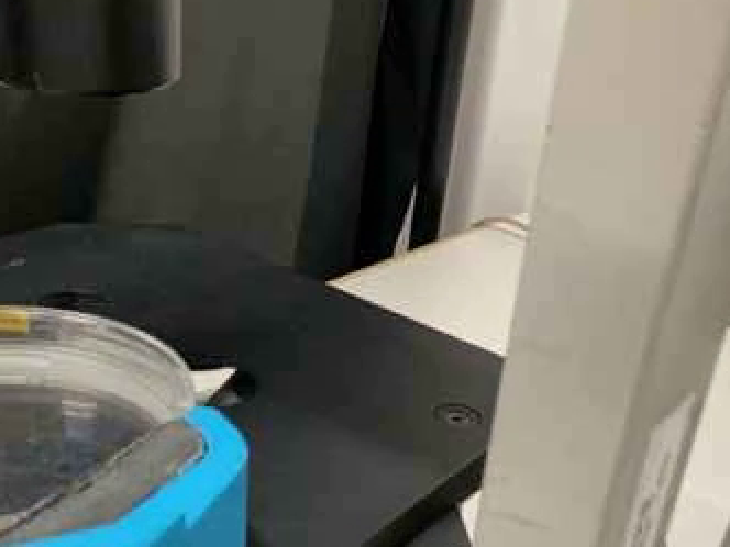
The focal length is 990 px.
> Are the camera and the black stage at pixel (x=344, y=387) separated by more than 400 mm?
No.
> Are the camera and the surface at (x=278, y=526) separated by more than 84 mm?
Yes.
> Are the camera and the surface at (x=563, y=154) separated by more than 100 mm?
Yes.
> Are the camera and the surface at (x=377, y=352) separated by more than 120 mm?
Yes.
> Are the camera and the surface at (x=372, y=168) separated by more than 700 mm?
Yes.
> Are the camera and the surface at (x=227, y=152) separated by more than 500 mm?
Yes.
